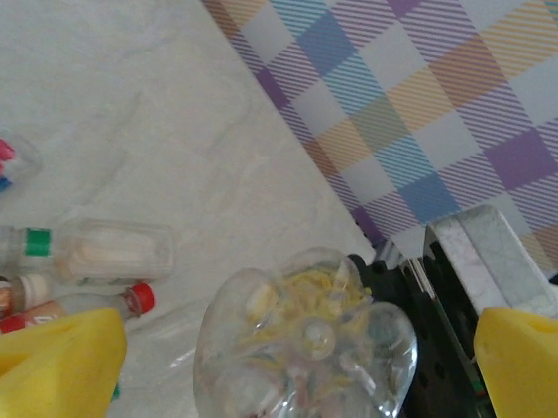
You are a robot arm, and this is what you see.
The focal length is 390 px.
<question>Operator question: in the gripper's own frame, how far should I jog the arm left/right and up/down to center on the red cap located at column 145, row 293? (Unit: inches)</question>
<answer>Move 6.0 in to the left and 7.8 in down.</answer>
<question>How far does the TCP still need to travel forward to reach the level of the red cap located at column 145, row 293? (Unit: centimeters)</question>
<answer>Around 23.2 cm forward.</answer>
